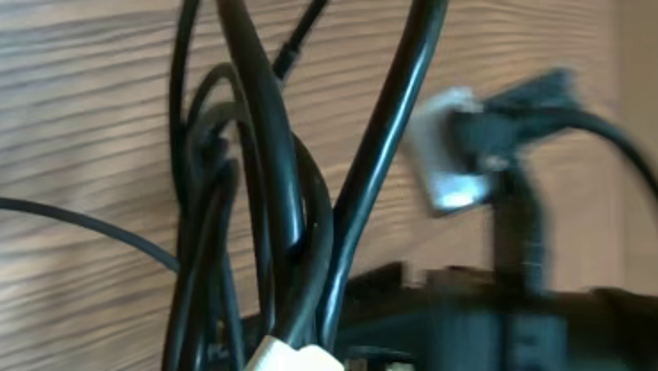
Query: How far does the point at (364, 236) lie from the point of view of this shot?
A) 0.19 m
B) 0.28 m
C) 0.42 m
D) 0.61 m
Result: C
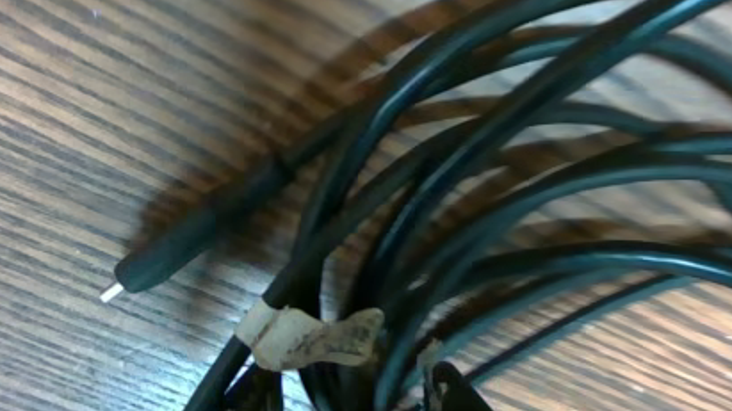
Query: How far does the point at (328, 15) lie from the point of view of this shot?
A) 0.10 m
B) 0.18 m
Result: A
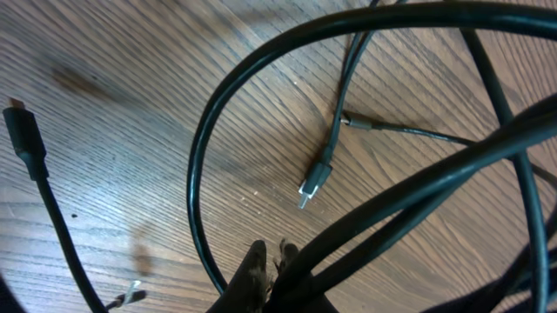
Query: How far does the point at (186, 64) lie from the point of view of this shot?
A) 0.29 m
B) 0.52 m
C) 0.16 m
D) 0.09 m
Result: C
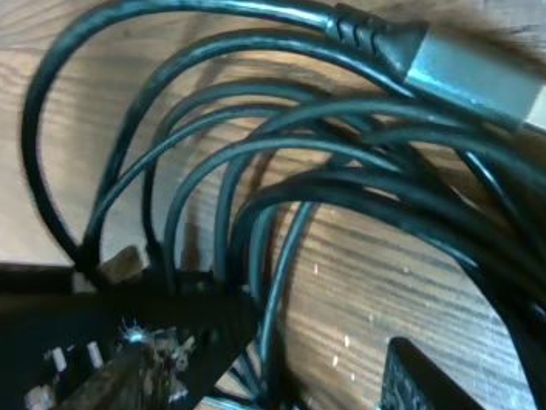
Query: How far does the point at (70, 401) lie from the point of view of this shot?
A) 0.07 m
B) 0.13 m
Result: A
